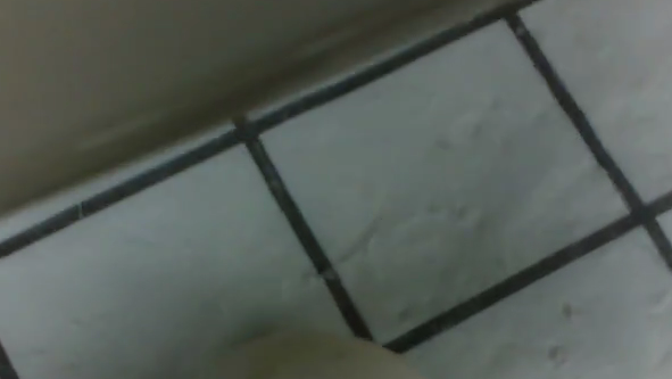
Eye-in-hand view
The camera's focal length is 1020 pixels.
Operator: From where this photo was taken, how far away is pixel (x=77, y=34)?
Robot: 6.2 cm, roughly.
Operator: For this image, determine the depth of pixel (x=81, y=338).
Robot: It's roughly 14.6 cm from the lens.
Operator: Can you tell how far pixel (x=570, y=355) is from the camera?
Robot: Close to 15.6 cm.
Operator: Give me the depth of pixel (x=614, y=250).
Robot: 16.2 cm, roughly.
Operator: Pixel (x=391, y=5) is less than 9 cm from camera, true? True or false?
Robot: true
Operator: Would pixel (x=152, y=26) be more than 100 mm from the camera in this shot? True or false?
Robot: false
